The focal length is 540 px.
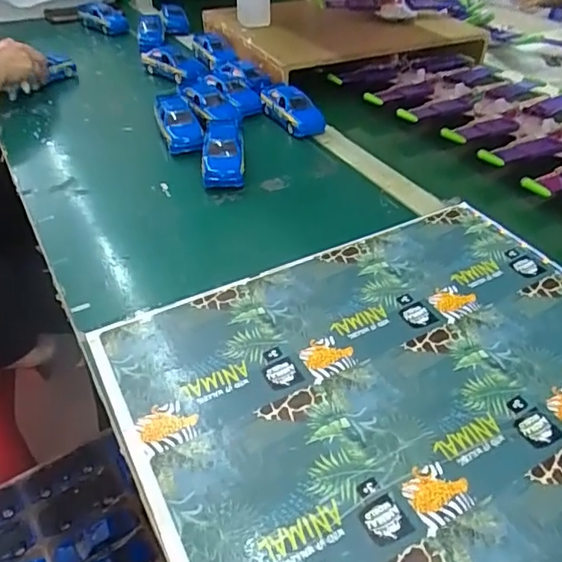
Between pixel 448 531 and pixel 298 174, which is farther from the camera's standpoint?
pixel 298 174

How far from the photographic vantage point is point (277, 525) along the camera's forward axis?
35.9cm

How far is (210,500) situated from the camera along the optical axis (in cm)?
37.0

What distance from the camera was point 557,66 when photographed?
1.041m

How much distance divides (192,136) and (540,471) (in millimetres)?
578

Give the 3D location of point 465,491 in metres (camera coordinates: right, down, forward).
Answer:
(0.129, 0.147, 0.376)

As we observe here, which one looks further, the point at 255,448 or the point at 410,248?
the point at 410,248

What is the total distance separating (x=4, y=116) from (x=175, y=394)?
660 millimetres

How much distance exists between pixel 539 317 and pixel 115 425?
1.285 feet

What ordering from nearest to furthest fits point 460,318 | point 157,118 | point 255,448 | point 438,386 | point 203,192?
1. point 255,448
2. point 438,386
3. point 460,318
4. point 203,192
5. point 157,118

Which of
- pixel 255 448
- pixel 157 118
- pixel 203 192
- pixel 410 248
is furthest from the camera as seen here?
pixel 157 118

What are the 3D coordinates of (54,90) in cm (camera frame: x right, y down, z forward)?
(-40.7, -34.2, 96.5)

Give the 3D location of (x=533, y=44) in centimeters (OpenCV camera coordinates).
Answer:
(49.5, -46.4, 104.5)

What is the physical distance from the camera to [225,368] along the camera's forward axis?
18.06 inches

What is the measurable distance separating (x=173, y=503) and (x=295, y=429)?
10.3 centimetres

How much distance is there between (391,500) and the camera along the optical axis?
0.371m

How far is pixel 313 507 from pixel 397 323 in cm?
19.7

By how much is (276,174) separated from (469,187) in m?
0.286

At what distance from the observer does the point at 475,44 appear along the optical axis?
0.998 meters

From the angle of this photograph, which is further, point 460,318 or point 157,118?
point 157,118

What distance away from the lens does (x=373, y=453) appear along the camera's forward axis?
1.306 feet

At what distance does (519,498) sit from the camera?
0.372m

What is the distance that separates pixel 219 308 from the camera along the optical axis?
519mm
